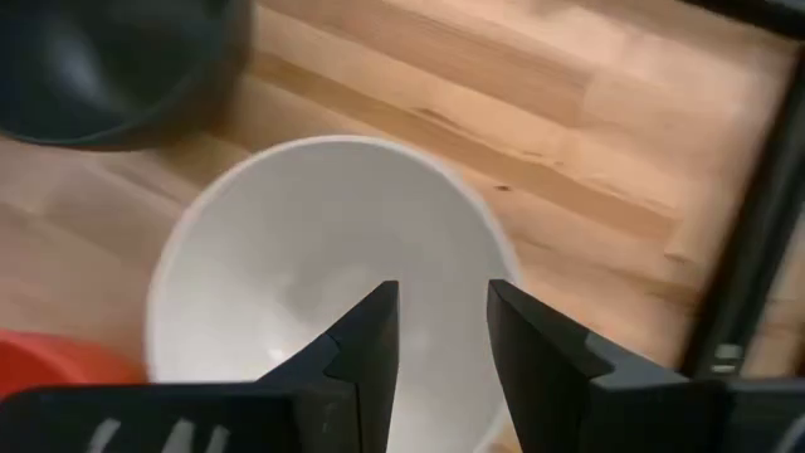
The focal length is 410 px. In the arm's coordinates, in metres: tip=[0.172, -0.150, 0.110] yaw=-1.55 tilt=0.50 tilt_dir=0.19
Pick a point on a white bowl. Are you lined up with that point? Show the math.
White bowl: at (330, 271)
Where the gripper would land: (449, 289)
Error right in the image ≈ -0.067 m
Error up in the image ≈ 0.010 m
Image right, in the arm's axes = (cos(yaw), sin(yaw)) = (cos(-1.55), sin(-1.55)) = (0.021, -1.000)
Image up, in the arm's axes = (-sin(yaw), cos(yaw)) = (1.000, 0.021)
Move = error right × image right + error up × image up = -0.067 × (0.021, -1.000) + 0.010 × (1.000, 0.021) = (0.009, 0.067) m
New position = tip + move = (0.172, -0.150) + (0.009, 0.067) = (0.181, -0.083) m
Length of the move = √(0.009² + 0.067²) = 0.068 m
Lined up (within 0.02 m)? 0.068 ≥ 0.02, so no
